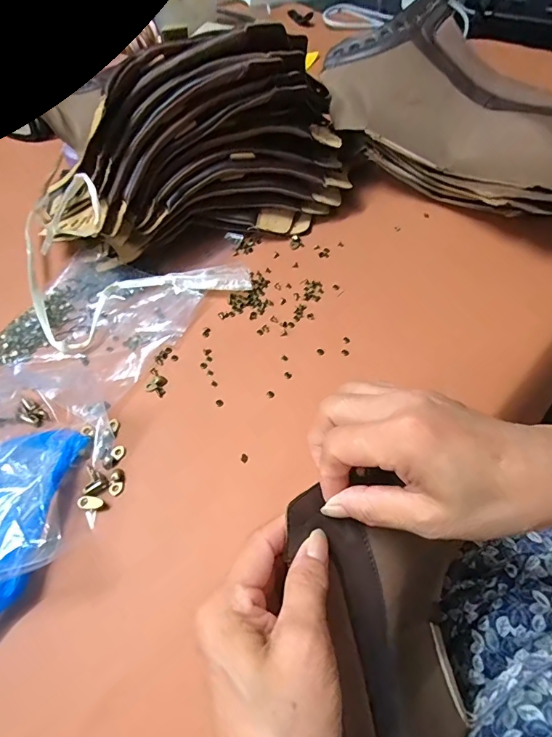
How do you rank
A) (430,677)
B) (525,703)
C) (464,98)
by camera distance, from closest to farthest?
1. (525,703)
2. (430,677)
3. (464,98)

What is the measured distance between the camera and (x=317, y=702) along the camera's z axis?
16.2cm

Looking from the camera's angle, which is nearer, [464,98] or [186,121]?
[186,121]

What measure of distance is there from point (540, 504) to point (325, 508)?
100 millimetres

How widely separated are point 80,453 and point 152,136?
26.3 cm

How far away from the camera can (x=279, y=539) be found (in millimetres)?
211

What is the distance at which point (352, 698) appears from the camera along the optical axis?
217 millimetres

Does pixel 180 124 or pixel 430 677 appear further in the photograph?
pixel 180 124

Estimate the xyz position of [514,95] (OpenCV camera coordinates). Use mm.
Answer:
(227, -259, 399)

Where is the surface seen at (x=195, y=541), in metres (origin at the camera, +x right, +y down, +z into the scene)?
(-0.054, 0.115, 0.279)

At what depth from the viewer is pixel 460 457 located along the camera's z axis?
0.18 m

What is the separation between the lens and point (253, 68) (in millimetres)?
338

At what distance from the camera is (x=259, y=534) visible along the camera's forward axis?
0.690 ft

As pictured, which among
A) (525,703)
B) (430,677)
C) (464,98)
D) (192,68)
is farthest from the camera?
(464,98)

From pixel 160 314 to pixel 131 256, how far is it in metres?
0.07

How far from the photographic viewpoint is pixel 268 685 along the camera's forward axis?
0.16 metres

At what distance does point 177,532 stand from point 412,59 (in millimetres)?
457

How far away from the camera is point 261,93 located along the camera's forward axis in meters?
0.35

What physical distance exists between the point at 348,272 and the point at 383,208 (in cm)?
9.7

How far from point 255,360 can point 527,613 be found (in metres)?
0.29

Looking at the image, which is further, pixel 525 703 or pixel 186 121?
pixel 186 121

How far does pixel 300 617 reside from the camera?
18.0cm

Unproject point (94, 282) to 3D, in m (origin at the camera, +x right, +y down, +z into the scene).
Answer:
(-0.178, -0.084, 0.410)
